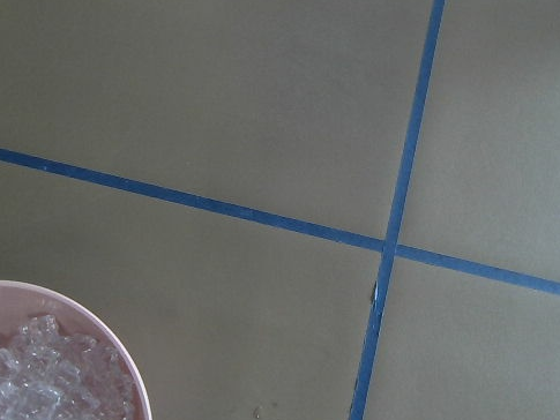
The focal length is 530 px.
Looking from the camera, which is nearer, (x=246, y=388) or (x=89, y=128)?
(x=246, y=388)

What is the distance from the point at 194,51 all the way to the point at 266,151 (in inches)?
4.33

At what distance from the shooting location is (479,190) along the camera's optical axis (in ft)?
1.474

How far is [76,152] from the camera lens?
441 mm

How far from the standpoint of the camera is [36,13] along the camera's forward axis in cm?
46.6

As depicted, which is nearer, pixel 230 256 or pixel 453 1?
pixel 230 256

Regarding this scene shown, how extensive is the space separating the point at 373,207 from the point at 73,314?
24.3cm

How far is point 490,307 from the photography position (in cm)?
42.9

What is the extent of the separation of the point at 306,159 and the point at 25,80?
0.812 feet

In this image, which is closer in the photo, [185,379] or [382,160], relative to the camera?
[185,379]

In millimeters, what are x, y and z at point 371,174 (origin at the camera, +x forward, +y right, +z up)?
(448, 76, 30)

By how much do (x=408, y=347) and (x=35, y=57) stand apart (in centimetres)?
39.4

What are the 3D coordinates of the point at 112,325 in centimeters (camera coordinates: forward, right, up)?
(41.3, -13.0, -9.0)

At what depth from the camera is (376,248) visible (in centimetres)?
43.5

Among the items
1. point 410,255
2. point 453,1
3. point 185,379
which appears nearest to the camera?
point 185,379

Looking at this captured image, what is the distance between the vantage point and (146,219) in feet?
1.417

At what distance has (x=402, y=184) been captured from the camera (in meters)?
0.448

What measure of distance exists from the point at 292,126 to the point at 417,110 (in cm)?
10.9

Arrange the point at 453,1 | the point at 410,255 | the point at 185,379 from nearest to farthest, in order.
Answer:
the point at 185,379 → the point at 410,255 → the point at 453,1

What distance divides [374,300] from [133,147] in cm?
23.4

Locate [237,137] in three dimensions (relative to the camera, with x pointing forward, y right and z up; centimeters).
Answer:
(45.0, -3.6, 6.1)

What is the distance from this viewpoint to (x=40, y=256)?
1.385 feet

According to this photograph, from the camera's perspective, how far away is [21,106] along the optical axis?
448 millimetres
